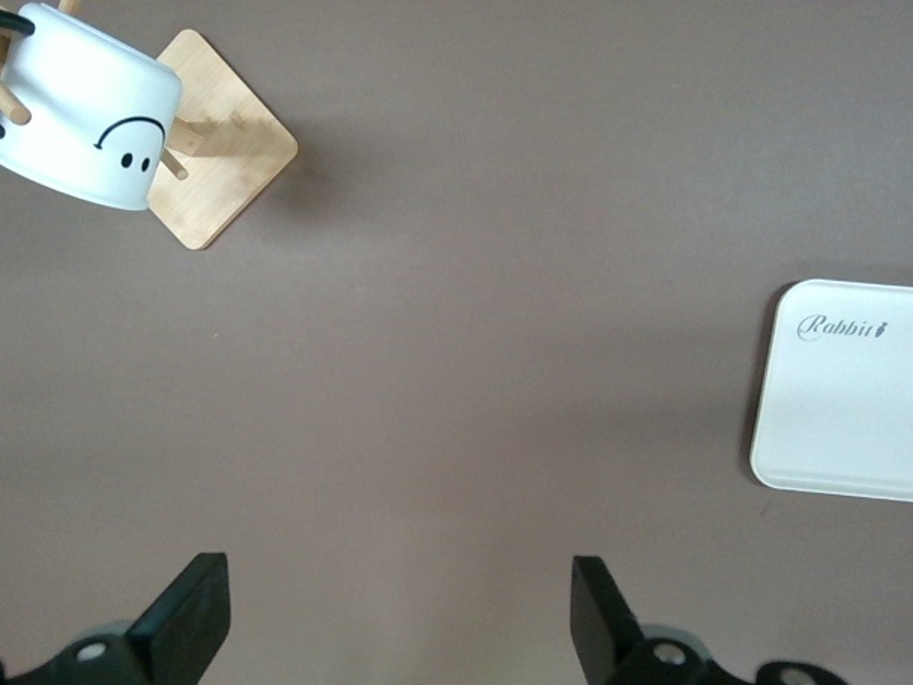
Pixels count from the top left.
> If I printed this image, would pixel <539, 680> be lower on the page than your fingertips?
Yes.
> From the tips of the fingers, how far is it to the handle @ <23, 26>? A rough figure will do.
33 cm.
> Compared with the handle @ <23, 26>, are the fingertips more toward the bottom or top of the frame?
Bottom.
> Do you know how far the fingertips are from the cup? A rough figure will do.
30 cm.
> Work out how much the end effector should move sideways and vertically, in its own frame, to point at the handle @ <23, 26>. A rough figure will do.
Left 20 cm; up 22 cm.
